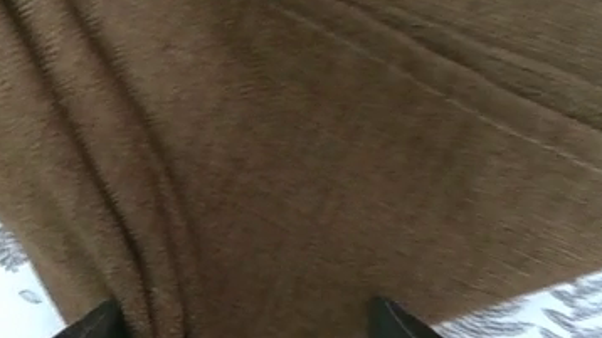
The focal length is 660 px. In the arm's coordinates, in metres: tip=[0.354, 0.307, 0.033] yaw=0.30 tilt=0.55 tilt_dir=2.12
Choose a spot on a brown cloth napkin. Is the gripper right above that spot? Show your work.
Brown cloth napkin: pixel (266, 73)
Going straight down, the gripper lands at: (255, 293)
Offset right in the image ≈ 0.002 m
Offset up in the image ≈ 0.052 m
Image right, in the arm's axes = (cos(yaw), sin(yaw)) = (cos(0.30), sin(0.30)) = (0.955, 0.296)
Image up, in the arm's axes = (-sin(yaw), cos(yaw)) = (-0.296, 0.955)
Move = offset right · image right + offset up · image up = 0.002 · (0.955, 0.296) + 0.052 · (-0.296, 0.955) = (-0.013, 0.050) m
Target = tip + move = (0.354, 0.307) + (-0.013, 0.050) = (0.341, 0.357) m
Length of the move = √((-0.013)² + 0.050²) = 0.052 m
Lined up (within 0.02 m)? 0.052 ≥ 0.02, so no
